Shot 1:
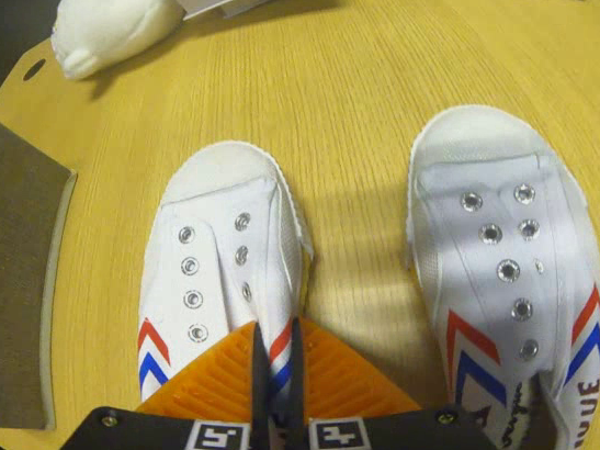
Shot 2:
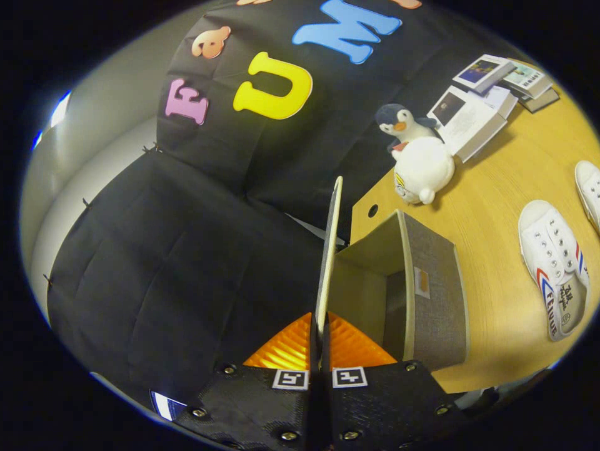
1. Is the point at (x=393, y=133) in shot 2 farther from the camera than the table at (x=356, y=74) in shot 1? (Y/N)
Y
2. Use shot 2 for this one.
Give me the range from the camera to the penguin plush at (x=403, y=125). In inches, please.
Approx. 16.6 inches
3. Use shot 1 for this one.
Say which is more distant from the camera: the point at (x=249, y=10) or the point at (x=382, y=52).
The point at (x=249, y=10)
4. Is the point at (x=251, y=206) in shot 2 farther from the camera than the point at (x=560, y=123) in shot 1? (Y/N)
Y
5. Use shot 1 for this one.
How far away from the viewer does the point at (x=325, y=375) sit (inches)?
Approx. 4.3 inches
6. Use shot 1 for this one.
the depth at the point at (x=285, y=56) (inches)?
Approx. 10.5 inches
